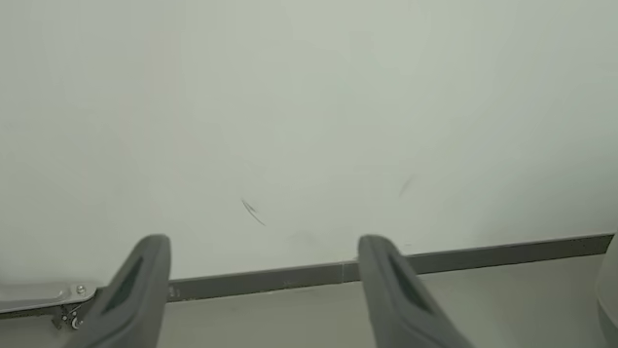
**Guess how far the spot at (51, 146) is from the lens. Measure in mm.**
Approximately 738 mm

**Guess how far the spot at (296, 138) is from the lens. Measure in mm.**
Approximately 801 mm

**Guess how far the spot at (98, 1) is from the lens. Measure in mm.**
Approximately 665 mm

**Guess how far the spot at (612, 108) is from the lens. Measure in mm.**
Approximately 868 mm

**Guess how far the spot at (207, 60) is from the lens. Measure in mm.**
Approximately 724 mm

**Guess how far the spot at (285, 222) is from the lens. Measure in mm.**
Approximately 870 mm

